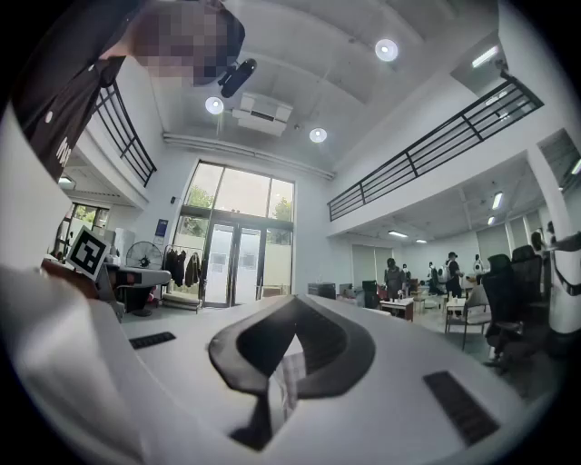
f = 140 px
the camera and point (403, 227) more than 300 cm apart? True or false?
True
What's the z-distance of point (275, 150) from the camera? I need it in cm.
446.5 cm
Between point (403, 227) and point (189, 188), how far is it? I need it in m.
6.713 m
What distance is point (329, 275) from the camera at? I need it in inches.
168.1 in
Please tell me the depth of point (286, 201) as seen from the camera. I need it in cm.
467.1 cm
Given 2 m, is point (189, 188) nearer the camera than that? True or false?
False
